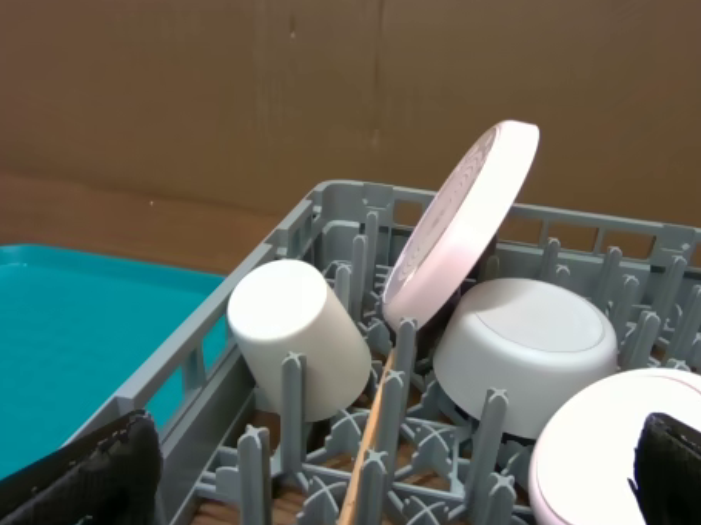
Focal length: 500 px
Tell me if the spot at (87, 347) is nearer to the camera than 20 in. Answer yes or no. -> Yes.
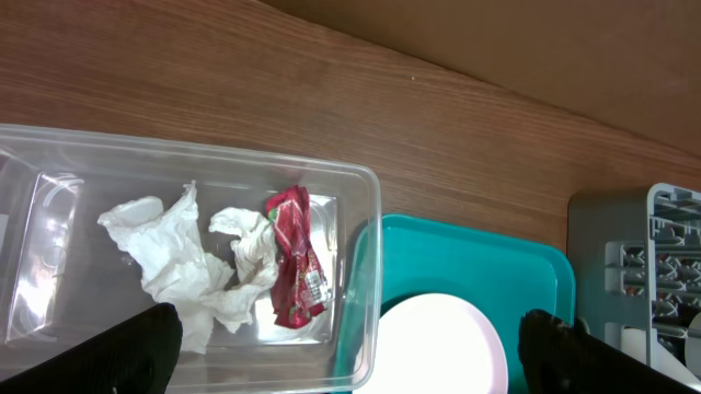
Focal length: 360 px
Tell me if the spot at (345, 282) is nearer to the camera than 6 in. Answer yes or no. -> No.
